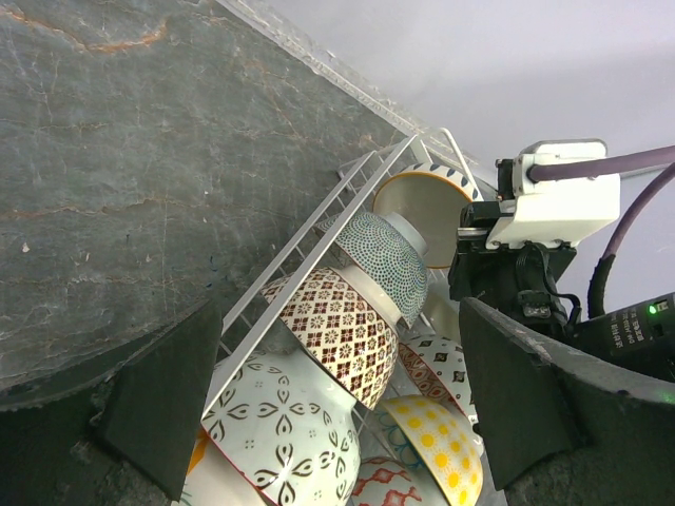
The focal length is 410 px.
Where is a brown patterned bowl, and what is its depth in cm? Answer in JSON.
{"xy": [339, 327], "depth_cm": 24.7}
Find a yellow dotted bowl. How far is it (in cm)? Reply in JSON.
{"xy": [439, 436], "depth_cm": 31.2}
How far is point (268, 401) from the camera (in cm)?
20.6
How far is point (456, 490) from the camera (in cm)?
29.7
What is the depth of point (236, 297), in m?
0.35
